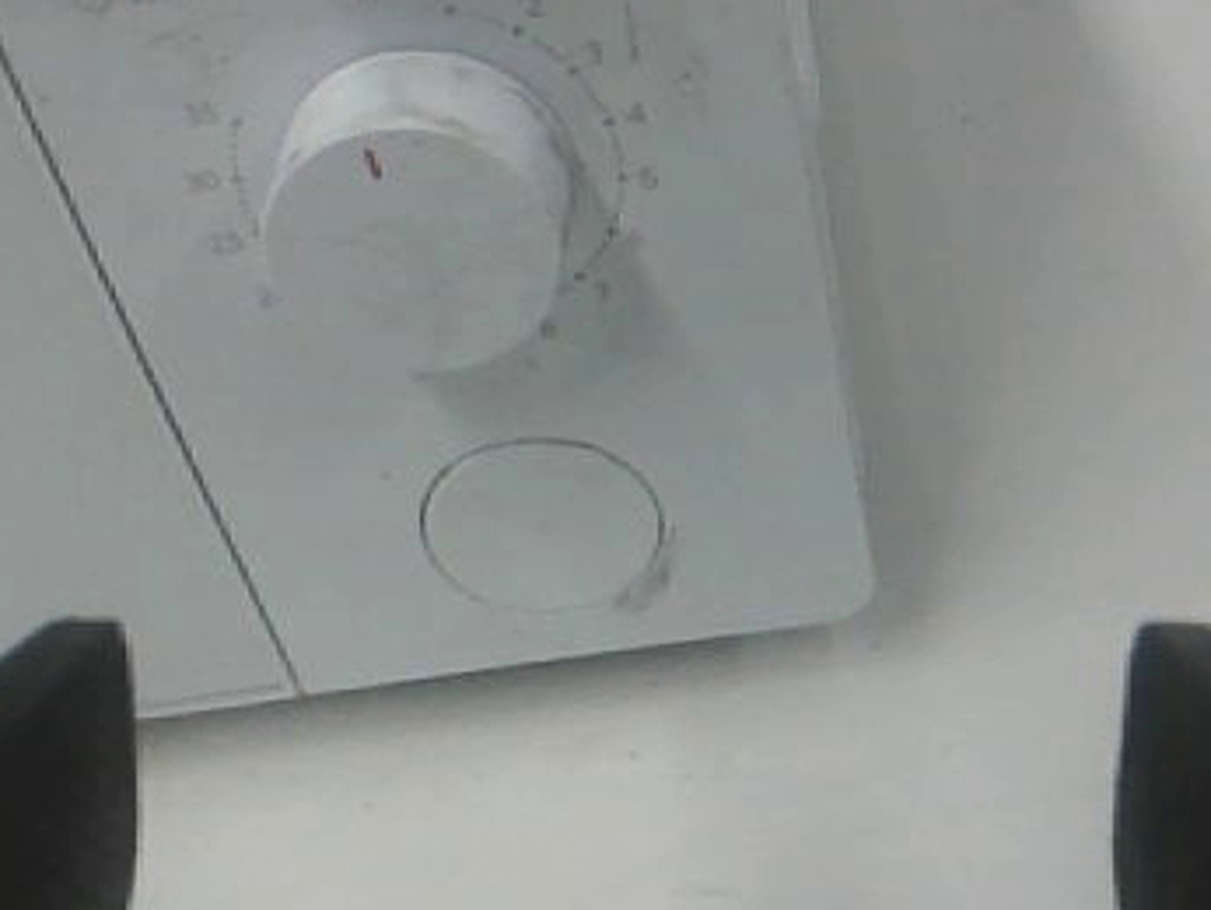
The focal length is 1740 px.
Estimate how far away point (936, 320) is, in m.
0.354
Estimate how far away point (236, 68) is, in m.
0.212
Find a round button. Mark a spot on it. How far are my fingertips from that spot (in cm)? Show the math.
Where the fingertips would meet: pixel (632, 740), depth ≈ 12.0 cm
Round button: pixel (540, 526), depth ≈ 25.7 cm
Ahead = object depth − fingertip depth = 25.7 − 12.0 = 13.7 cm
Right of the fingertips ≈ -1.3 cm
Down from the fingertips ≈ 0.4 cm
Straight-line distance = √(ahead² + right² + down²) = √(13.7² + (-1.3)² + 0.4²) = 13.8 cm
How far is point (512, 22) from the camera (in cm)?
20.8
